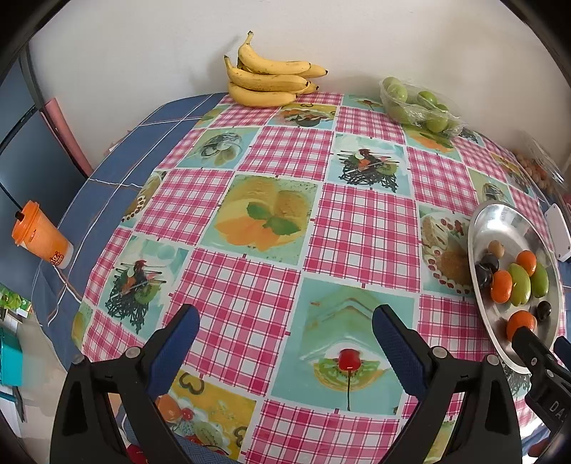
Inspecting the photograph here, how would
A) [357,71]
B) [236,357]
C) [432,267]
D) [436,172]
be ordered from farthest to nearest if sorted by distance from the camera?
[357,71] > [436,172] > [432,267] > [236,357]

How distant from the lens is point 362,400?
5.64 inches

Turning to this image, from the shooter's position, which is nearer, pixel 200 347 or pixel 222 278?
pixel 200 347

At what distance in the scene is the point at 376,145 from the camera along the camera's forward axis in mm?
300

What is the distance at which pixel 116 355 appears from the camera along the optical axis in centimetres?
17.4

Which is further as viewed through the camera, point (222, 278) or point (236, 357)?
point (222, 278)

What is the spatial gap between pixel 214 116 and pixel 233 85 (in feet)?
0.28

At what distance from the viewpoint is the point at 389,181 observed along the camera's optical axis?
10.33 inches

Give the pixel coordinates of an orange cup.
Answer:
(41, 236)

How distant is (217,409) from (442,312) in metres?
0.23

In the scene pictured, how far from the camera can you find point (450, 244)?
0.21 m

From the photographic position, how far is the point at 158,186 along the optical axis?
0.30m

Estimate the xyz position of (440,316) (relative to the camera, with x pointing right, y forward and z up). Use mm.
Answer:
(156, 170, -71)

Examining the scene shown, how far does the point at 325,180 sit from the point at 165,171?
263mm

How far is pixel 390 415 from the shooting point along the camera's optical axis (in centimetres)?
13.1

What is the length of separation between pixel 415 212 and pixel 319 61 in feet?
1.35

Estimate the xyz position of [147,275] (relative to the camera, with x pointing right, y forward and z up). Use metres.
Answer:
(-0.164, 0.224, -0.035)

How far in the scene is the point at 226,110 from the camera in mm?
416
